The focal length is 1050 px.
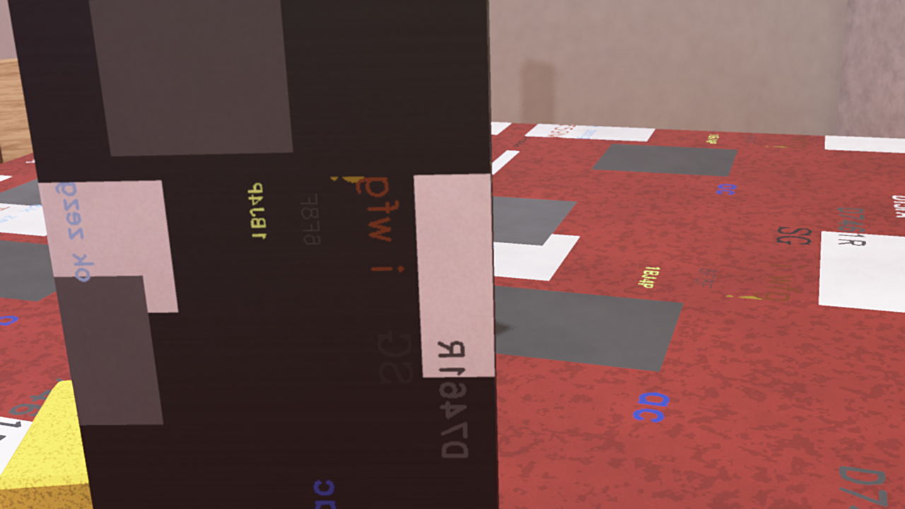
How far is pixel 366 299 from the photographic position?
0.667 feet

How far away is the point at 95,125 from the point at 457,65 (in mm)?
68

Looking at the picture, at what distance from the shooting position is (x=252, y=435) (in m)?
0.21

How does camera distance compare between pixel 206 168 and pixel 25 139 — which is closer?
pixel 206 168

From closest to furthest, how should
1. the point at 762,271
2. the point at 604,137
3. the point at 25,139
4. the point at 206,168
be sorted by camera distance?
the point at 206,168, the point at 762,271, the point at 604,137, the point at 25,139

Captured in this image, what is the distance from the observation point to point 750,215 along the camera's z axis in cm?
59.6

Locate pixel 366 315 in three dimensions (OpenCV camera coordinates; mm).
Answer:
(-17, 12, 204)

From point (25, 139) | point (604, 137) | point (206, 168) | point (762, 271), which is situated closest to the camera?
point (206, 168)

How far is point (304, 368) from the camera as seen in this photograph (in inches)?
8.22

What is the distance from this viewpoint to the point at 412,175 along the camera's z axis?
0.20 meters

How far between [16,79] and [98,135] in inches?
70.27

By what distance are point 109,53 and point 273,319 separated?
0.06 meters

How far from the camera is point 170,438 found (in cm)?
21.5

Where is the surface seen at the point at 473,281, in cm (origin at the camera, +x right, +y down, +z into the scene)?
(0.4, 0.5, 20.1)

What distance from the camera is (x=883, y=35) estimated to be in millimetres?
3951

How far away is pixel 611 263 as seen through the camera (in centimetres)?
52.9

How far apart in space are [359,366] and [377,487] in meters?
0.03

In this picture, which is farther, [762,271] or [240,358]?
[762,271]

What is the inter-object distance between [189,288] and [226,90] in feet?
0.13

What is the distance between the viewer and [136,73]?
0.625 feet

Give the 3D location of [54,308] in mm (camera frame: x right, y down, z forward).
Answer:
(-187, 25, 496)

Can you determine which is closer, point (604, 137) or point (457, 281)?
point (457, 281)

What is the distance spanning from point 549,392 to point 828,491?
0.11 metres
